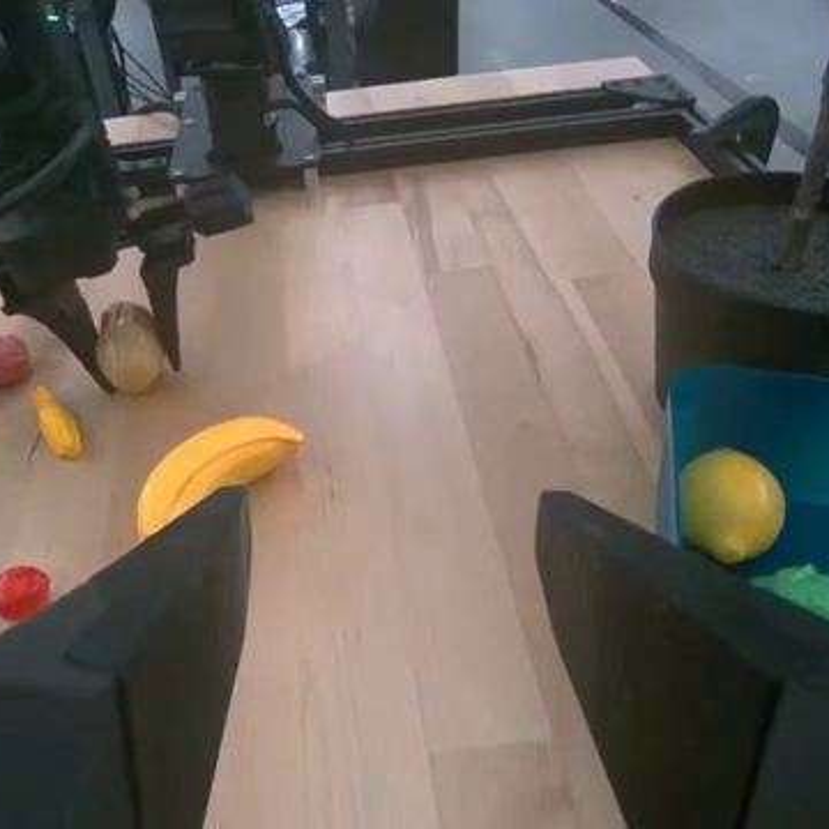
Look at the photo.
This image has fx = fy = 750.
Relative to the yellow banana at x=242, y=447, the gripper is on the right.
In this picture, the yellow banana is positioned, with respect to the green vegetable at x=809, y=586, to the left.
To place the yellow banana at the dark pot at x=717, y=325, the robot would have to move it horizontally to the right in the image.
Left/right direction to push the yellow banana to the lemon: right.
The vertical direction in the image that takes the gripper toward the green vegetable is down.
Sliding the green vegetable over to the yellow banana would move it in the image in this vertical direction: up.
